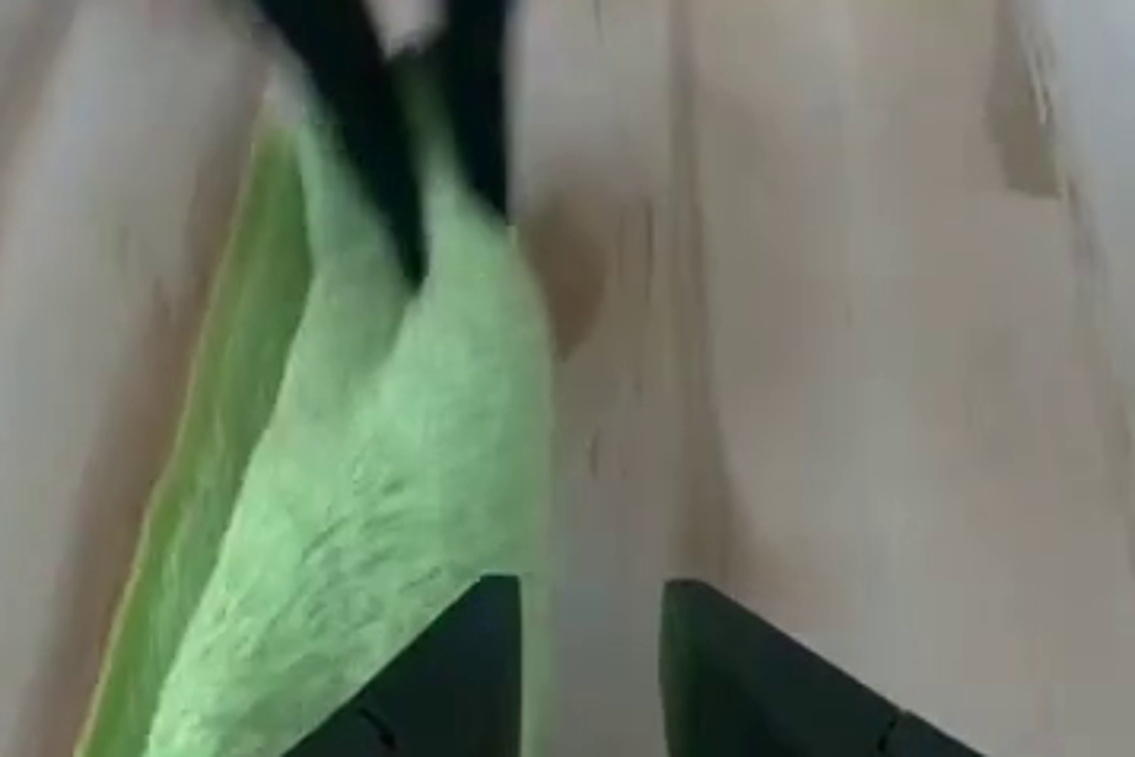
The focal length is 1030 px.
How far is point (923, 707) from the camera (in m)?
0.174
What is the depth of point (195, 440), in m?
0.178
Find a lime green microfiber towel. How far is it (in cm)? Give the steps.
Location: (354, 485)
Opposite edges: (179, 438), (542, 546)
Apparent span = √((542 − 179)² + (546 − 438)²) = 379 px
Real span ≈ 6.5 cm
Distance = focal length × real span ÷ apparent span = 1030 × 6.5 ÷ 379 = 17.7 cm
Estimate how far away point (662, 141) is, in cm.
21.7
